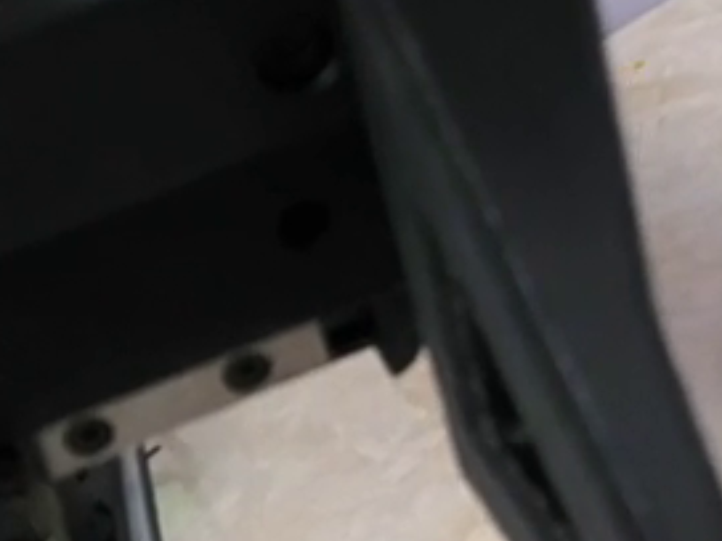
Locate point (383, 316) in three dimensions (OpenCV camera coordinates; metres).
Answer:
(0.003, 0.005, 0.159)

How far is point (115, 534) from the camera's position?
0.570 m

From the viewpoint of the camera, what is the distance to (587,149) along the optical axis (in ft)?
0.331

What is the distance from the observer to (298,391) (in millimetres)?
606

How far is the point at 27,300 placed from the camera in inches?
5.30

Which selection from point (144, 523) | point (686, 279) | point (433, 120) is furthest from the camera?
point (144, 523)

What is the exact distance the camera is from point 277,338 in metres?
0.152

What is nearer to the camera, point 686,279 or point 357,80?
point 357,80

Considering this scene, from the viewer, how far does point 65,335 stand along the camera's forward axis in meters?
0.139

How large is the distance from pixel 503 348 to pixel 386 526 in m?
0.397

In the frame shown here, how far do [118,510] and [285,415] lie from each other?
8.5cm

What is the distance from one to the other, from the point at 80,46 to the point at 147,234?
0.025 meters

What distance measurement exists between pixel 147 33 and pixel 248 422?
1.641ft

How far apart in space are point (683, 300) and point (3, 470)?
1.291 ft

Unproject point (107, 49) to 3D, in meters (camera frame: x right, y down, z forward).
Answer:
(-0.022, -0.019, 0.117)

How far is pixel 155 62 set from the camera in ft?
0.390

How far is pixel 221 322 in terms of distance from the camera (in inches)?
5.75

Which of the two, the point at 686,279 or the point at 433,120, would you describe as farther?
the point at 686,279

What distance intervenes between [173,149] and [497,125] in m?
0.035

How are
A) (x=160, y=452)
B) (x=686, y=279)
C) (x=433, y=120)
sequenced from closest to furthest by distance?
(x=433, y=120)
(x=686, y=279)
(x=160, y=452)

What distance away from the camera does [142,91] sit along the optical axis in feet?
0.394

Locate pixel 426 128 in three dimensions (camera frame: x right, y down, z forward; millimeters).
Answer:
(5, -11, 109)
